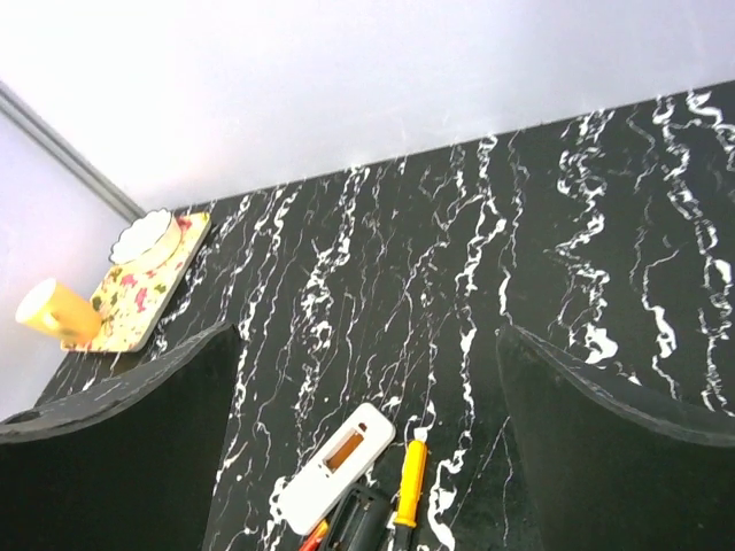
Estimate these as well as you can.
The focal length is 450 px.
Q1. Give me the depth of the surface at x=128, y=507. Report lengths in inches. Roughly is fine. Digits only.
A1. 3

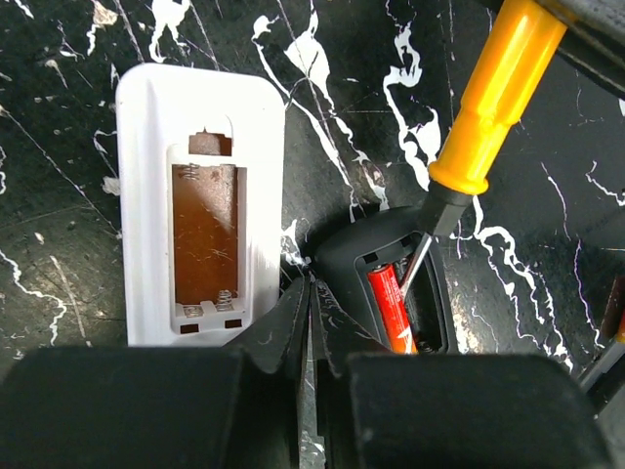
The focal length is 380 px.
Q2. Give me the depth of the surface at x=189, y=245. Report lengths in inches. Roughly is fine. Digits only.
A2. 5

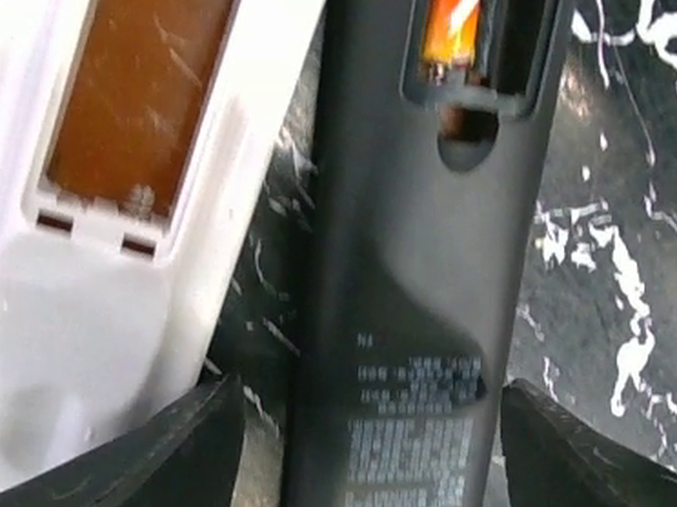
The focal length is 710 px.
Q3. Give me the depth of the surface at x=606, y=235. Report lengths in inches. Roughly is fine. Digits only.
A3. 7

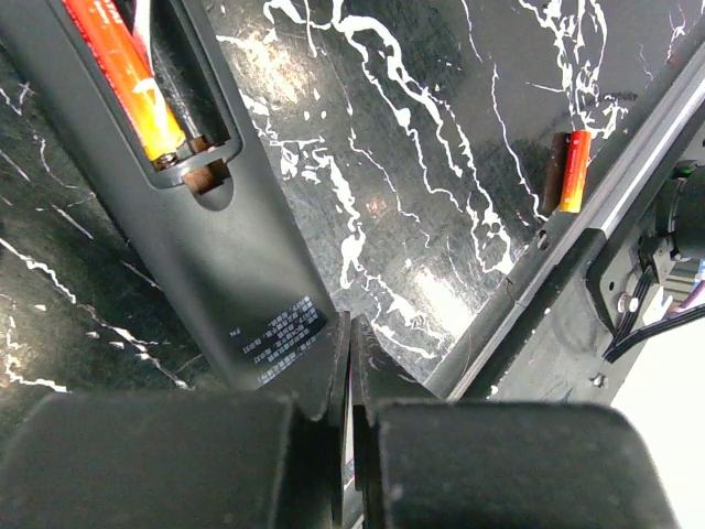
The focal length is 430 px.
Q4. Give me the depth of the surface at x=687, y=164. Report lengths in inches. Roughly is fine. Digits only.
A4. 11

